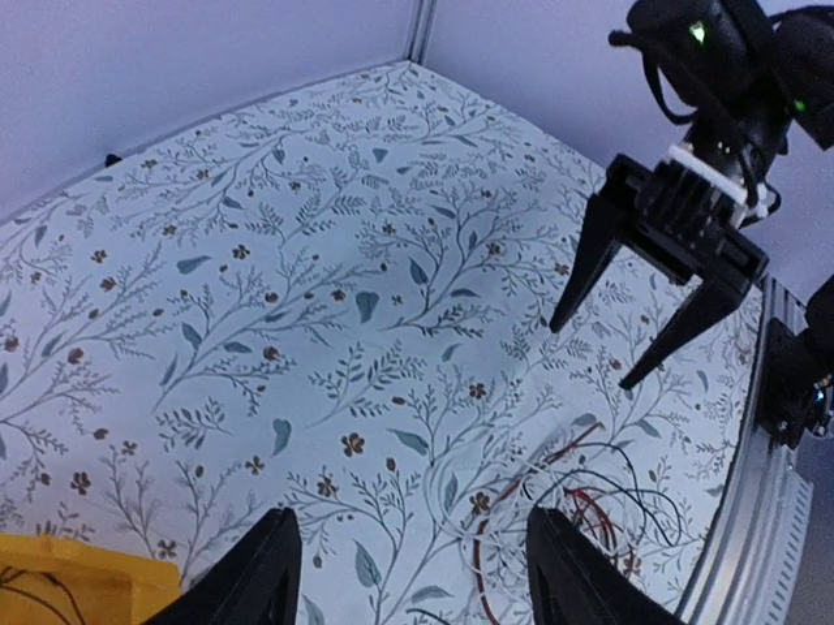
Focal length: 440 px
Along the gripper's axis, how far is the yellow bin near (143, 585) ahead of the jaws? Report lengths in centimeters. 3.0 centimeters
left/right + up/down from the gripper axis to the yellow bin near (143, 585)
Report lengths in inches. Left 5.6 inches, down 4.7 inches
